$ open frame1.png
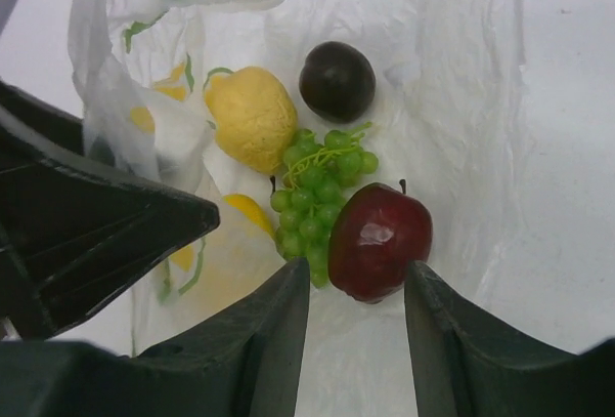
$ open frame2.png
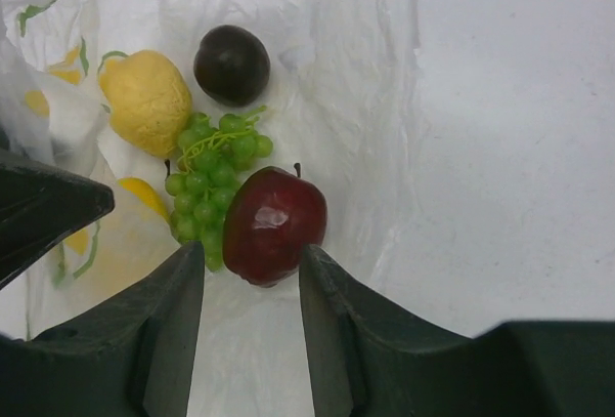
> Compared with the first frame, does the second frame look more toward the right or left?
right
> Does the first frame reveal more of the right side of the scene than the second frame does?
no
